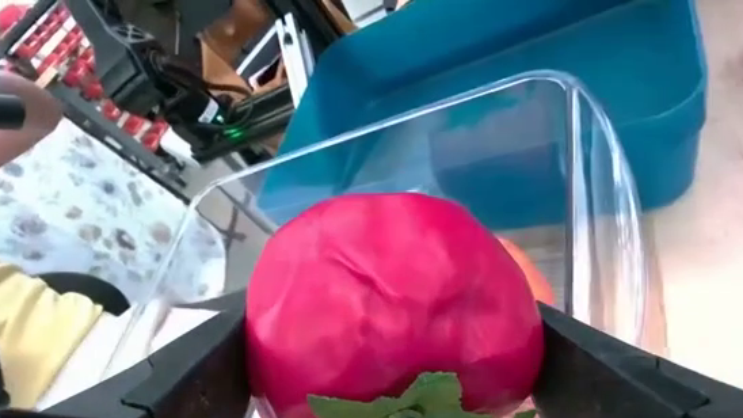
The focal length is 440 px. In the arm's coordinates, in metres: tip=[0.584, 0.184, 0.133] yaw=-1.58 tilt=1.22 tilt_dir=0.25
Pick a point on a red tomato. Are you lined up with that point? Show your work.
Red tomato: at (393, 322)
Going straight down, the gripper lands at: (389, 322)
Offset right in the picture ≈ 0.012 m
Offset up in the picture ≈ -0.017 m
Picture right, in the arm's axes = (cos(yaw), sin(yaw)) = (cos(-1.58), sin(-1.58)) = (-0.009, -1.000)
Picture up, in the arm's axes = (-sin(yaw), cos(yaw)) = (1.000, -0.009)
Move = offset right · picture right + offset up · picture up = 0.012 · (-0.009, -1.000) + (-0.017) · (1.000, -0.009) = (-0.017, -0.012) m
Target = tip + move = (0.584, 0.184) + (-0.017, -0.012) = (0.567, 0.172) m
Length of the move = √((-0.017)² + (-0.012)²) = 0.021 m
Lined up (within 0.02 m)? 0.021 ≥ 0.02, so no
